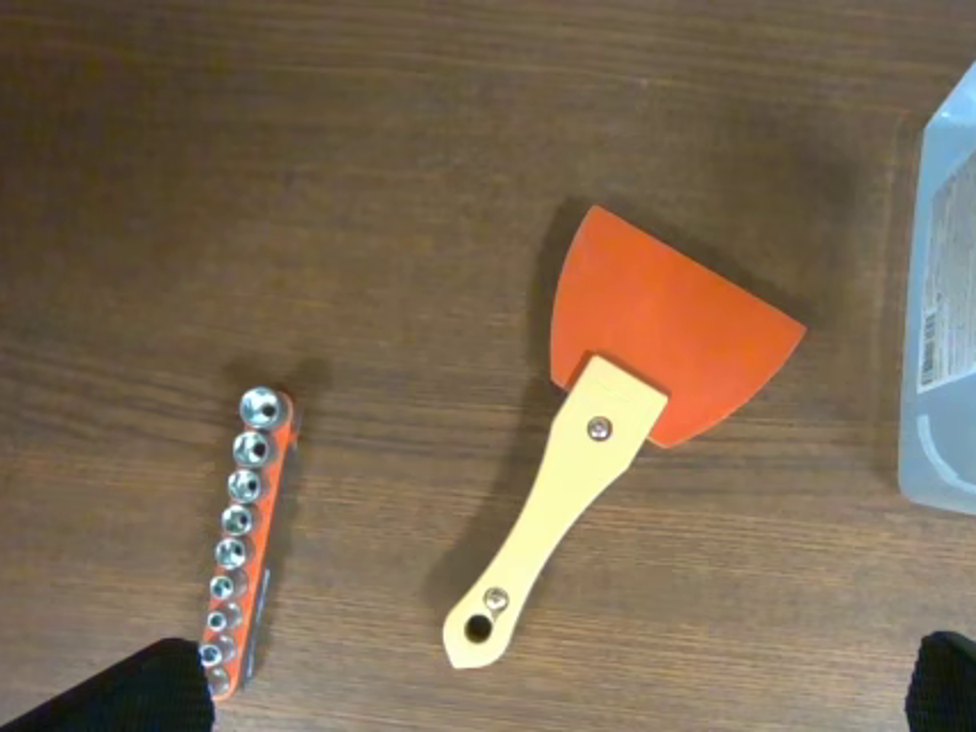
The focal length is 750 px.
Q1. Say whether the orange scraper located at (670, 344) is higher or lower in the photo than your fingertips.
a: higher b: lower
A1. a

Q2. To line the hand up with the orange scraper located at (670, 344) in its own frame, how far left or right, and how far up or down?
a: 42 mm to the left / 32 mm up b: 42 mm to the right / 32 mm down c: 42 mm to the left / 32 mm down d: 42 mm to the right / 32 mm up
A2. b

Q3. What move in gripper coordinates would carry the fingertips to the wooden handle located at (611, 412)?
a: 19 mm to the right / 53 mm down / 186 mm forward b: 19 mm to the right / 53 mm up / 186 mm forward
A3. a

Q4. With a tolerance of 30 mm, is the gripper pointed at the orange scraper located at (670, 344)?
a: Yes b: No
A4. b

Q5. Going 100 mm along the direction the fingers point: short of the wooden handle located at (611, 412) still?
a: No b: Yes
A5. b

